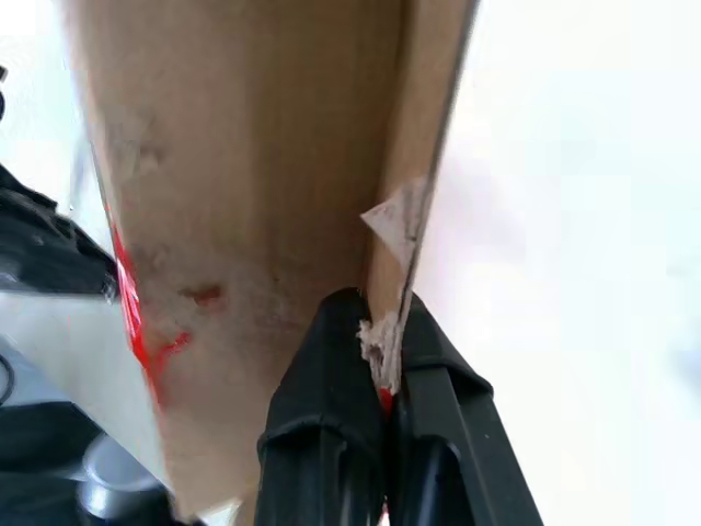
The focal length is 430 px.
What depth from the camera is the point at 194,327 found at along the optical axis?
94 mm

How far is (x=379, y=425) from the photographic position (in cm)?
5.8

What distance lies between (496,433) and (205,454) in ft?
0.258

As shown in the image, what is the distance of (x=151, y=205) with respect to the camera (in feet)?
0.260

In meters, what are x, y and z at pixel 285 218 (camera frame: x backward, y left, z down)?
(-0.090, 0.012, -0.009)

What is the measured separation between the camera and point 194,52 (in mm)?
69

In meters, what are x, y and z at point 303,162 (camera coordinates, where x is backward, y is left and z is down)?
(-0.085, 0.008, -0.020)

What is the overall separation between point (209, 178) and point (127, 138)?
0.051 ft

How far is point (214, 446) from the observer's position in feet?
0.353

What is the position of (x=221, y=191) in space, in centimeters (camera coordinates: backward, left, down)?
(-8.3, 2.4, -1.4)

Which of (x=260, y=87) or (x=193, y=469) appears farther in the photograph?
(x=193, y=469)

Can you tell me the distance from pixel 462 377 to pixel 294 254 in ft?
0.153

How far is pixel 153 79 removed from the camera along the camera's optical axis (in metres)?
0.067

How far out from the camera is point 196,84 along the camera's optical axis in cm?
7.1

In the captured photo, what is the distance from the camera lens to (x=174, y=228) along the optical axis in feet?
0.276

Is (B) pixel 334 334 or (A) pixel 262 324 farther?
(A) pixel 262 324

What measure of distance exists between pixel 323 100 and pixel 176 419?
0.259 ft

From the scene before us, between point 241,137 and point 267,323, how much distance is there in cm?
4.2

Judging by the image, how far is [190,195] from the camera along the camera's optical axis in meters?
0.081

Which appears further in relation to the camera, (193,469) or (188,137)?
(193,469)
